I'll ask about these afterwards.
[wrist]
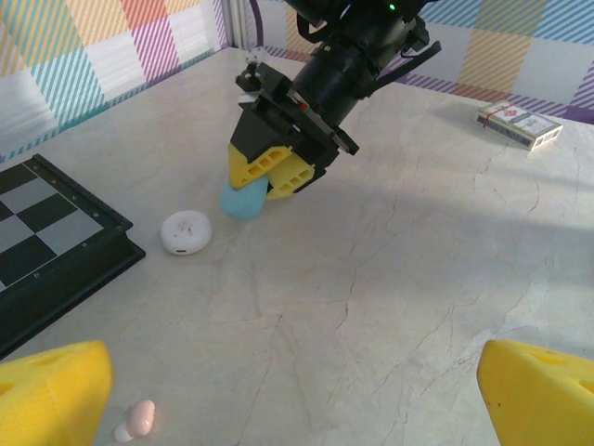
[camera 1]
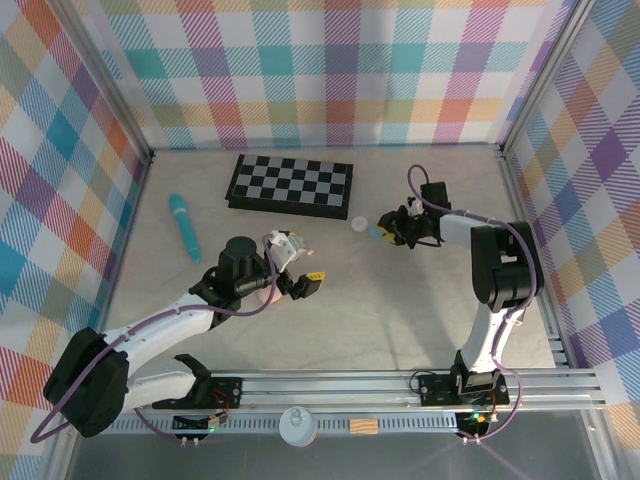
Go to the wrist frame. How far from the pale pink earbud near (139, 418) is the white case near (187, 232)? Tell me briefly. Estimated: 6 inches.
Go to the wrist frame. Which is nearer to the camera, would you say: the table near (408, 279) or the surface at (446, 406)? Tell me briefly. It looks like the surface at (446, 406) is nearer.
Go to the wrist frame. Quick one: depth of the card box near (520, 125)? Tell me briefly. Estimated at 18 inches.
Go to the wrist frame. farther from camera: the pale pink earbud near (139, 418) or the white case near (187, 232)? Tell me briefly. The white case, by depth.
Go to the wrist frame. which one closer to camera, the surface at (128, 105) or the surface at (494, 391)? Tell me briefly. Closer: the surface at (494, 391)
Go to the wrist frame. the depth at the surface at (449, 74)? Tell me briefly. Its depth is about 25 inches.
